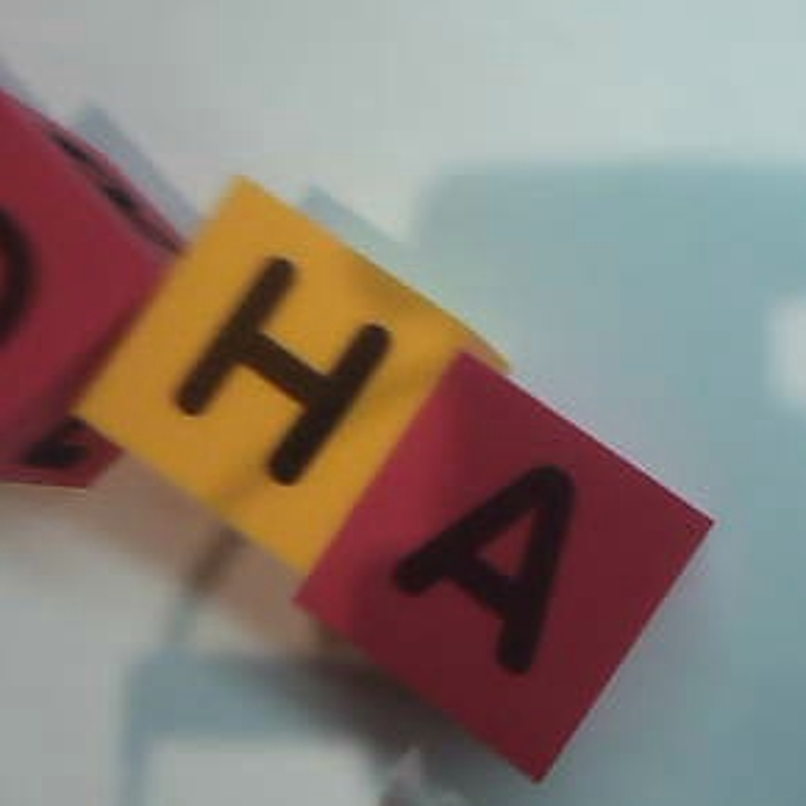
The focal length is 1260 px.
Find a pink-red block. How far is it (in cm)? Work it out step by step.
Pixel: (510, 554)
Endpoints: (376, 478), (626, 650)
Size in the image = √((626 - 376)² + (650 - 478)²) = 303 px
Physical size ≈ 5.0 cm
Distance from the camera = focal length · physical size / size in the image = 1260 · 5.0 / 303 = 20.8 cm
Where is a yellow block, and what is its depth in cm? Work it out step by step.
Pixel: (207, 421)
Endpoints: (206, 502), (373, 265)
Size in the image = √((373 - 206)² + (502 - 265)²) = 290 px
Physical size ≈ 4.8 cm
Distance from the camera = focal length · physical size / size in the image = 1260 · 4.8 / 290 = 20.9 cm
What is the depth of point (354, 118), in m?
0.271
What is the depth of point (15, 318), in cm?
21.9
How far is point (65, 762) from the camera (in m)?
0.260
